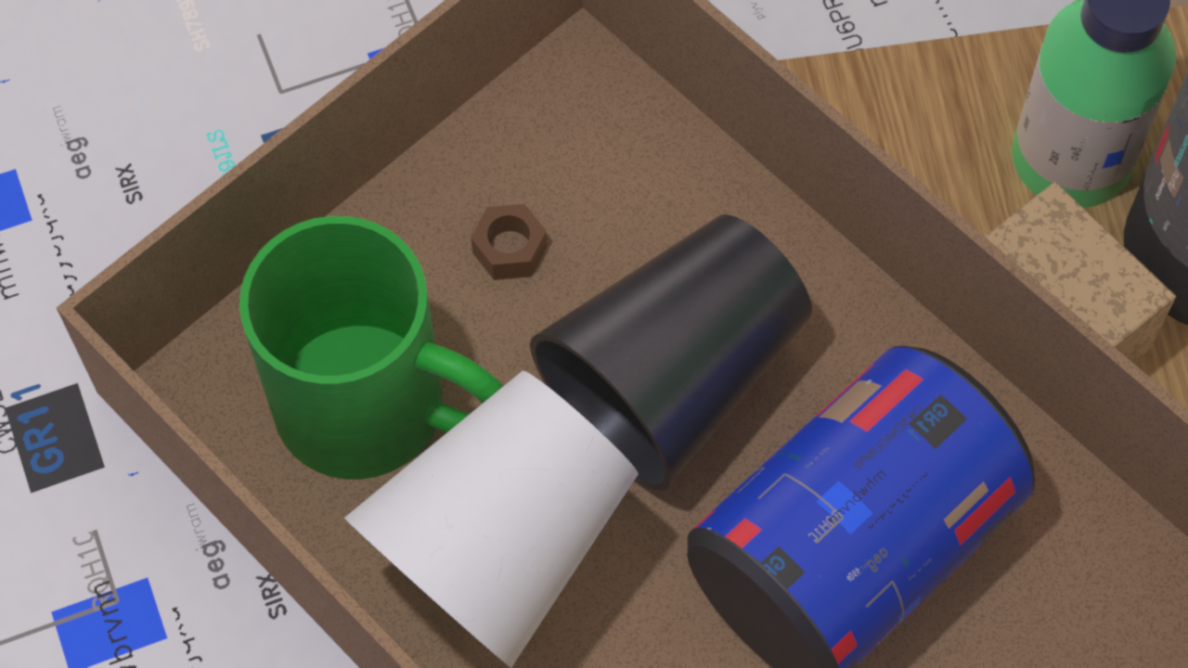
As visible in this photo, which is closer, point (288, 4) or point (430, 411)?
point (430, 411)

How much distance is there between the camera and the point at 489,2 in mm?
916

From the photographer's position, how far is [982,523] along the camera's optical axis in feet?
2.714

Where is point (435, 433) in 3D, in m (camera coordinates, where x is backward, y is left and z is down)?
(-0.898, 0.060, 0.038)

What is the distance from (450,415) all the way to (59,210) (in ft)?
0.635

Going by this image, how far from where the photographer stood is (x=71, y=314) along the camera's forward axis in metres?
0.840

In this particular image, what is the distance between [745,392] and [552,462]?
107mm

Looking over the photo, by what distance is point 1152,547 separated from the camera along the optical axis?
876mm

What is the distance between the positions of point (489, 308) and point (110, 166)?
168 millimetres

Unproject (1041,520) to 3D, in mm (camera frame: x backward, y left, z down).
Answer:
(-881, -168, 70)

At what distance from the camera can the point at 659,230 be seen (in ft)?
3.067

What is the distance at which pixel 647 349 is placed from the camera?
834 millimetres

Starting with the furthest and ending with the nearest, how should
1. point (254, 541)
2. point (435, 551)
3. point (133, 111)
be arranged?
point (133, 111), point (254, 541), point (435, 551)

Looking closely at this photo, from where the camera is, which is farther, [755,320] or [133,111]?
[133,111]

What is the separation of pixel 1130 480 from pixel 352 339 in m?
0.301

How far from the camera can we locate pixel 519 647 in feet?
2.620

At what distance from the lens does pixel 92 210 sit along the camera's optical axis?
37.17 inches

